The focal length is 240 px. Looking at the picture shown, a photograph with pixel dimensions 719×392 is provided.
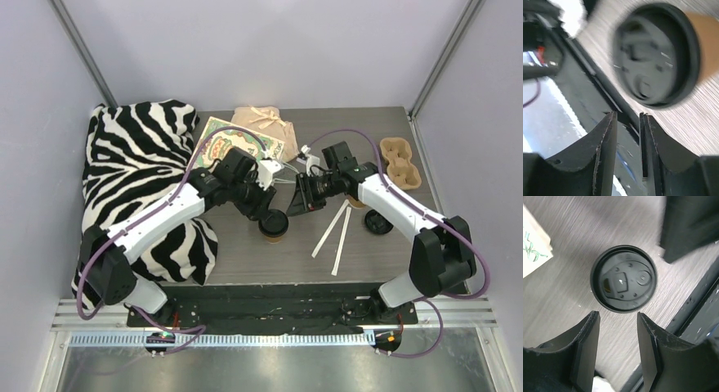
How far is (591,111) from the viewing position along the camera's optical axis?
458mm

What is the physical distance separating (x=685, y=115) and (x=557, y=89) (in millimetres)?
334

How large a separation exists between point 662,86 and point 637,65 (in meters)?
0.029

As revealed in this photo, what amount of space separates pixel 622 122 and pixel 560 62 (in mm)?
192

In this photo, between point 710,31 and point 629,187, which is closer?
point 710,31

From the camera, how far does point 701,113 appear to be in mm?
281

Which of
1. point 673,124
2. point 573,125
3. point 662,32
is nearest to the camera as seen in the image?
point 662,32

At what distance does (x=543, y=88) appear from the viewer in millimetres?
598

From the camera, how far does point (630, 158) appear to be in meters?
0.409

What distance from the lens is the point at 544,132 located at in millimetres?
672

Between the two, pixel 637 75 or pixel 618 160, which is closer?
pixel 637 75

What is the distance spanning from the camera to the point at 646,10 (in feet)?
0.587

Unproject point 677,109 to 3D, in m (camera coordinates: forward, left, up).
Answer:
(0.308, -0.073, -0.015)

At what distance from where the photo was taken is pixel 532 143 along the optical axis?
0.773 metres

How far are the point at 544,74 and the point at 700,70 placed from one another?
0.359ft

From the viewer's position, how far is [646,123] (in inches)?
4.83

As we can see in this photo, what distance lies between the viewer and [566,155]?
0.272ft

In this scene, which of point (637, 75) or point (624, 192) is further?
point (624, 192)

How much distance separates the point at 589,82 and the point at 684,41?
293 mm

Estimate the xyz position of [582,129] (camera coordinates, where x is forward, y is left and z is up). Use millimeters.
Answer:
(503, 80, -65)

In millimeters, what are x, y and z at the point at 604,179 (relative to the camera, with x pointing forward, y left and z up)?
(96, 6, -32)

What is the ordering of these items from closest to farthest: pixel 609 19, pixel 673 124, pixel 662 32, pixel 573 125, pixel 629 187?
1. pixel 662 32
2. pixel 673 124
3. pixel 609 19
4. pixel 629 187
5. pixel 573 125

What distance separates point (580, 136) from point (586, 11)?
0.861 ft
